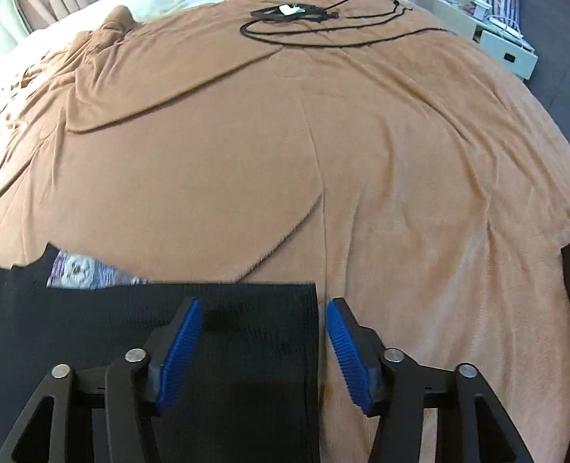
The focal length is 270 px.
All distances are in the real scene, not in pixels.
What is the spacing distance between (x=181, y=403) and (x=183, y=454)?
1.27 inches

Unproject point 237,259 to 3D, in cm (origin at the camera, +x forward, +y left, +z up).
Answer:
(16.6, 2.9, -1.7)

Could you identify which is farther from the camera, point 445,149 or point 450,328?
point 445,149

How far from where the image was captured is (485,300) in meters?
0.142

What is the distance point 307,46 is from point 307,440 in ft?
1.179

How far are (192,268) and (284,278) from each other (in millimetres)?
59

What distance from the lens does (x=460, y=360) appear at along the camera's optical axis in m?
0.127

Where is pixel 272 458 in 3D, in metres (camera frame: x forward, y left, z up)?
(0.098, 0.003, -0.108)

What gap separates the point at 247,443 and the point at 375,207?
0.158 metres

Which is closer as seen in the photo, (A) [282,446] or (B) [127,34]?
(A) [282,446]

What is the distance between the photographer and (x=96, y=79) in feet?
0.970

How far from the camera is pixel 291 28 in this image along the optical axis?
0.977 ft

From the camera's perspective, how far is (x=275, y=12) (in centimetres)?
31.8

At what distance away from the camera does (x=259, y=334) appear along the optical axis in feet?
0.434

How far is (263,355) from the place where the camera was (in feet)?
0.424

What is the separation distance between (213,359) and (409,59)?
33.8 centimetres

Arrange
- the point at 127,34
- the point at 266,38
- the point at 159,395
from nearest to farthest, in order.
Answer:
the point at 159,395
the point at 266,38
the point at 127,34

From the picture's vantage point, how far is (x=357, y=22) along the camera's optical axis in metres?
0.302

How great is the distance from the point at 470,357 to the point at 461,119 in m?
0.198

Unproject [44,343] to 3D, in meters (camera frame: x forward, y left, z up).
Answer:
(0.120, 0.159, -0.076)

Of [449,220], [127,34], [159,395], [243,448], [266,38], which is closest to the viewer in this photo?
[159,395]

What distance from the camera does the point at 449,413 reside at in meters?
0.054

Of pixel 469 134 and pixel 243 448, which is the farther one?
pixel 469 134
